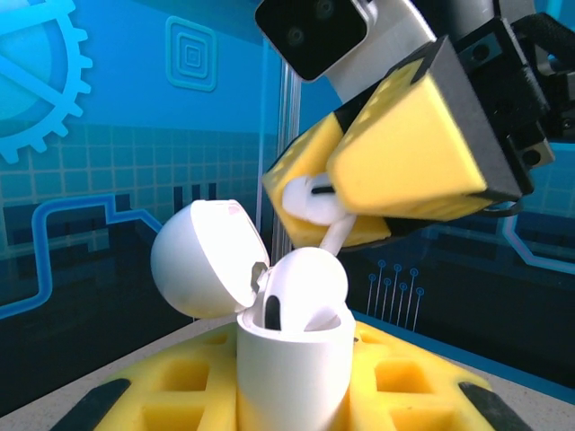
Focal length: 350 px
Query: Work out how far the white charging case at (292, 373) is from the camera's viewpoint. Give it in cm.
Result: roughly 5.3 cm
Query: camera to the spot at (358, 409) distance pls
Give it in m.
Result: roughly 0.053 m
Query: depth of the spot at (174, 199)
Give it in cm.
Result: roughly 66.3 cm
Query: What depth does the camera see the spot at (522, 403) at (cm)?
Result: roughly 55.8 cm
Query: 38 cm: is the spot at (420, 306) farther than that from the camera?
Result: yes
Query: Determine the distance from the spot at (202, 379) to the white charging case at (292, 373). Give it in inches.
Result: roughly 0.9 in
